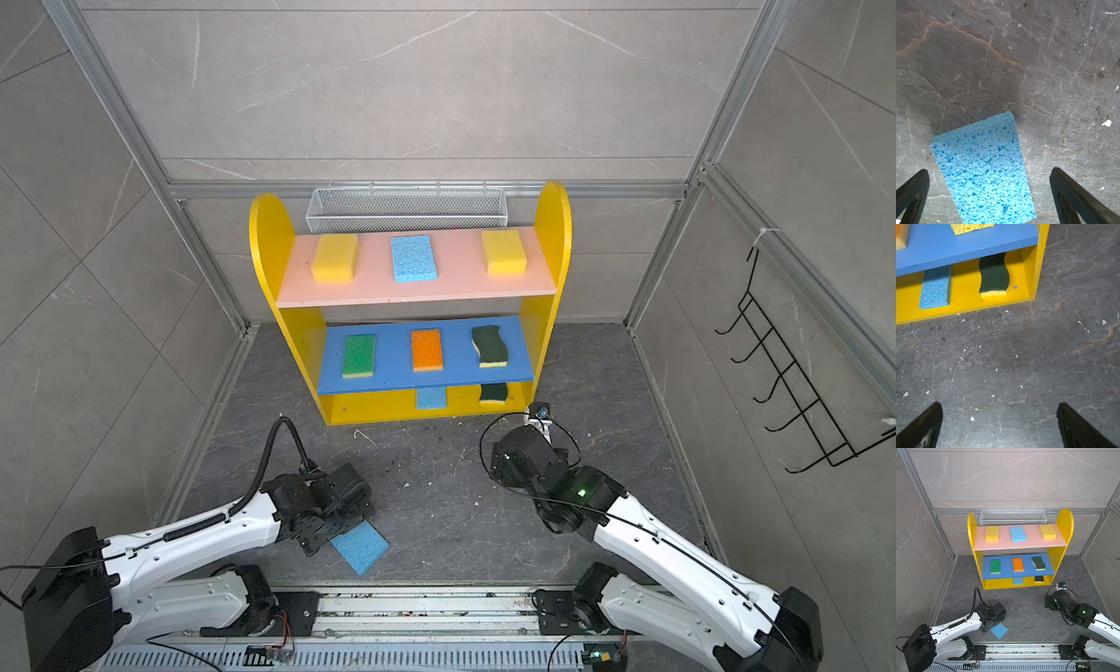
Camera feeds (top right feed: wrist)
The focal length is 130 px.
Input: Estimate how far the sponge located at [984, 166] sits to the left or right of the gripper tips. I need it in cm.
Output: 0.4 centimeters to the left to line up with the sponge located at [984, 166].
Input: How far forward must the end effector still travel before its fingertips draw even with the sponge located at [984, 166] (cm)?
Output: That'd be 2.0 centimeters.
